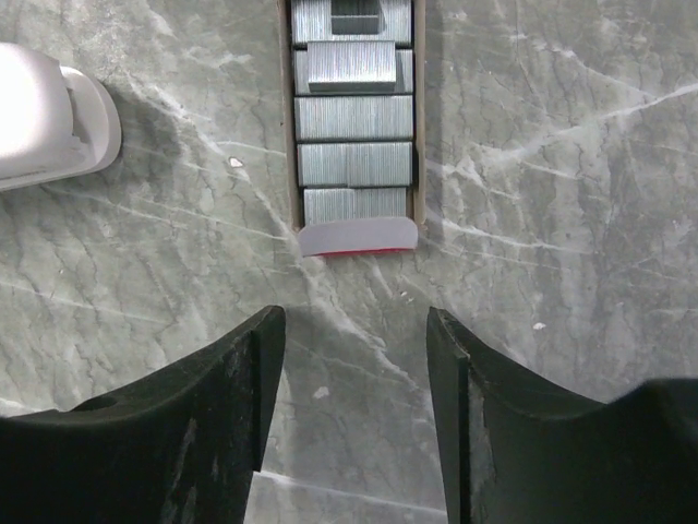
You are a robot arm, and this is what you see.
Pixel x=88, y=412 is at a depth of 3.0 inches.
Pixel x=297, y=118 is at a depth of 5.5 inches.
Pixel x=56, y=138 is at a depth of 4.6 inches.
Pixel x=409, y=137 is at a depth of 5.5 inches.
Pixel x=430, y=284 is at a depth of 6.0 inches.
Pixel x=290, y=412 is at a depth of 6.3 inches.
